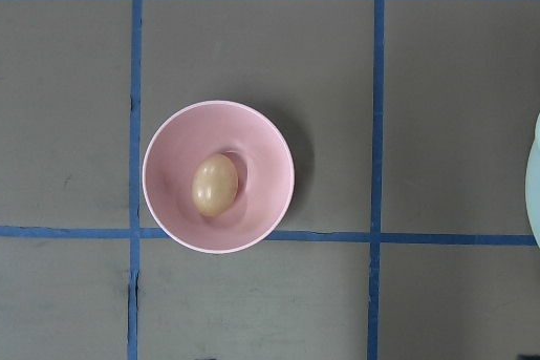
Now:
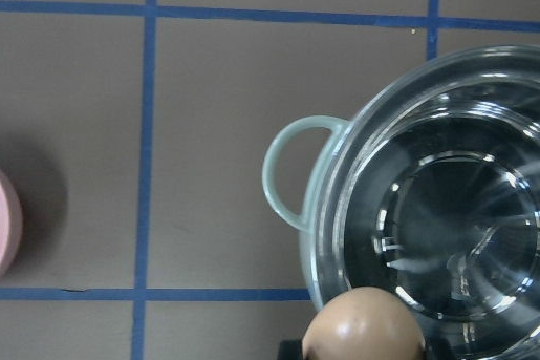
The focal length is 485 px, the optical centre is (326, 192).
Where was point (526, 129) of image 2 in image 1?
out of view
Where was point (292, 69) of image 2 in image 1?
[504, 41]
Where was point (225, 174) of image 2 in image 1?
[446, 135]
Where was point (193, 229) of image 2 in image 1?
[419, 182]
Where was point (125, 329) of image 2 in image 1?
[363, 266]
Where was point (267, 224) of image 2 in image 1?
[483, 178]
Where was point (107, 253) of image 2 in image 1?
[347, 203]
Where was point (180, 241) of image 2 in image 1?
[408, 193]
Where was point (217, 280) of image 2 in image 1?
[440, 226]
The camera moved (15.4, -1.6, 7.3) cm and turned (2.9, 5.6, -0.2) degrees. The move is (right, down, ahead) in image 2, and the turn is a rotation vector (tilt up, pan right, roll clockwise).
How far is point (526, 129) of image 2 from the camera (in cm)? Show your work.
Match in image 1: out of view, so can't triangulate
Depth ≈ 35.9 cm
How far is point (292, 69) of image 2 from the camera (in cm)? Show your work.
Match in image 1: (504, 41)
Lens distortion: small
Corrected for the turn = (504, 41) rotated by (-2.9, -5.6, 0.2) degrees = (450, 72)
Shift in x = 450 − 292 = 158 px
Pixels from centre = 450 − 326 = 124 px
Depth = (focal length × move right − pixels from centre × move ahead) ÷ shift = (485 × 15.4 − 124 × 7.3) ÷ 158 = (7469 − 905.2) ÷ 158 = 6563.8 ÷ 158 = 41.5 cm
